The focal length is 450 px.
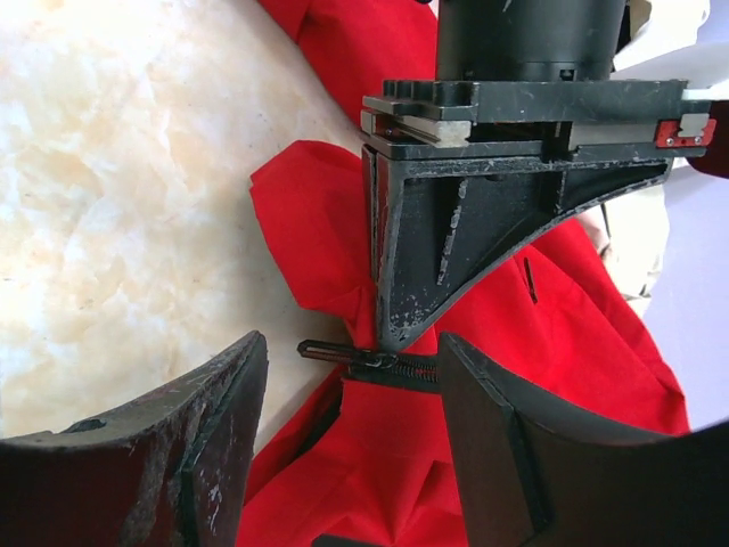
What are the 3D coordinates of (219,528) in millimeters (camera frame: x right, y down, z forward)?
(-32, 56, 98)

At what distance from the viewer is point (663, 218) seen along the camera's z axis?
622mm

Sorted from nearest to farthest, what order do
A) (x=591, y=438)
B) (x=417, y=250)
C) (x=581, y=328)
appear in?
1. (x=591, y=438)
2. (x=417, y=250)
3. (x=581, y=328)

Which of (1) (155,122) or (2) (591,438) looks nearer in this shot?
(2) (591,438)

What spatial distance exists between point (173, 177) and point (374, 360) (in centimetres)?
13.3

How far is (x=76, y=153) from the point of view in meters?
0.190

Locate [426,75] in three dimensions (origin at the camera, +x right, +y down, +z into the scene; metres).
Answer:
(0.048, -0.154, 0.341)

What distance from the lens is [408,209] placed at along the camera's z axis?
0.149m

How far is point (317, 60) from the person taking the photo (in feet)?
0.917

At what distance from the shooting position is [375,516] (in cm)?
20.7

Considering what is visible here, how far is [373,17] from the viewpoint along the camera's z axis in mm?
276

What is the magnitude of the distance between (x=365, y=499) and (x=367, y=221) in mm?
132

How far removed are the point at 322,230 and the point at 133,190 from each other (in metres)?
0.095

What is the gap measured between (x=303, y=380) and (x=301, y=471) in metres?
0.060

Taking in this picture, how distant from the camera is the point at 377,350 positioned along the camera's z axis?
0.590 ft

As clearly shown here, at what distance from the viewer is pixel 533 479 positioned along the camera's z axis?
7.0cm

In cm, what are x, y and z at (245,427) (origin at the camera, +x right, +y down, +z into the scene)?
(-3.2, 4.0, 11.8)

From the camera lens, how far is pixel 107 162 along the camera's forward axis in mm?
198

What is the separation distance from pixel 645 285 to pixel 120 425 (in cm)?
68.1

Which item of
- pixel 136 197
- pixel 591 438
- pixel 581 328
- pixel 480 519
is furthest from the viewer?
pixel 581 328

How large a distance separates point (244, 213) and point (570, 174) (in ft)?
0.540

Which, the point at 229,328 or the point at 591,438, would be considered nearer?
the point at 591,438

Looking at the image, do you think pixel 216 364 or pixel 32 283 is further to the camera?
pixel 32 283
